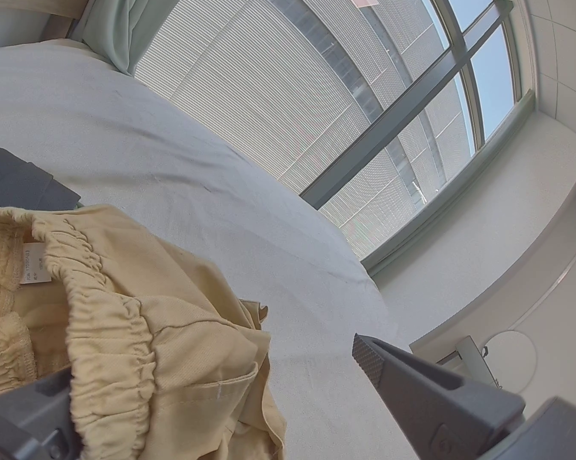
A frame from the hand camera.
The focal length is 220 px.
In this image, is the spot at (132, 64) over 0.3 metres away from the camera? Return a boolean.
true
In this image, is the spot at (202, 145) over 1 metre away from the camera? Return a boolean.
false
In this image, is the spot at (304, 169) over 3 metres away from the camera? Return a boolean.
false
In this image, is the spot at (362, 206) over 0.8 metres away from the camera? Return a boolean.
true
